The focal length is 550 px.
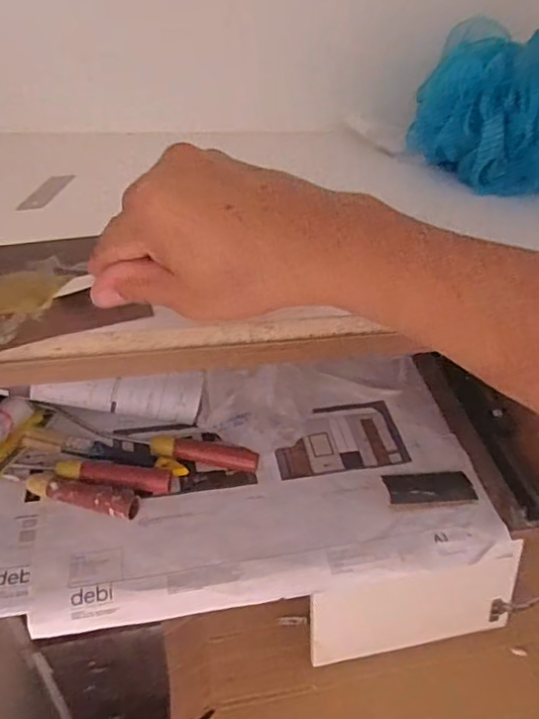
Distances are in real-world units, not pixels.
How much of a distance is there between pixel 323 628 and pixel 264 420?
0.621m

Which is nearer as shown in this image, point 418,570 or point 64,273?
point 64,273

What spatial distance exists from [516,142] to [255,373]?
33.2 centimetres

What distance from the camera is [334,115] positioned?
712 millimetres

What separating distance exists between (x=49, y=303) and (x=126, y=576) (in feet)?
0.996

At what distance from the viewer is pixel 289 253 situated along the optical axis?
0.813 feet

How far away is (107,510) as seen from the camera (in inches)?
21.76

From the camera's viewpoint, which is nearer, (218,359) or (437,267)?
(437,267)

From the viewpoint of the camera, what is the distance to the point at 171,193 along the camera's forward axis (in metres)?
0.252

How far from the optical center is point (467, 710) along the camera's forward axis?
3.317 ft

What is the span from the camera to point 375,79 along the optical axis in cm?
68.6

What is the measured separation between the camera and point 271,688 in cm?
101.2

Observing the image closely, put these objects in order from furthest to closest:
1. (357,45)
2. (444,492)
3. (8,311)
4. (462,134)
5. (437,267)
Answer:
(357,45), (444,492), (462,134), (8,311), (437,267)

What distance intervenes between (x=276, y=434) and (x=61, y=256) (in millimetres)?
329

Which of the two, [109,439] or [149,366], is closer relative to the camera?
[149,366]

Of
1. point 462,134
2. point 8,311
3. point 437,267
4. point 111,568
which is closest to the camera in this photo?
point 437,267

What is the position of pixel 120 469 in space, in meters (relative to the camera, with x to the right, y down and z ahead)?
(-0.160, 0.119, 0.595)

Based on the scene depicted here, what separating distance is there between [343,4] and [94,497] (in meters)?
0.621

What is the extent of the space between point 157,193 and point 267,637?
1.013 metres

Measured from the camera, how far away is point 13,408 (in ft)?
2.128

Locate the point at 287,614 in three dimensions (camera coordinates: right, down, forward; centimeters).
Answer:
(3.6, 50.1, 107.0)

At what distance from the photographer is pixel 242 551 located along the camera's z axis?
54.3 cm

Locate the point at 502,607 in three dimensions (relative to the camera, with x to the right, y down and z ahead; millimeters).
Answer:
(466, 495, 1079)
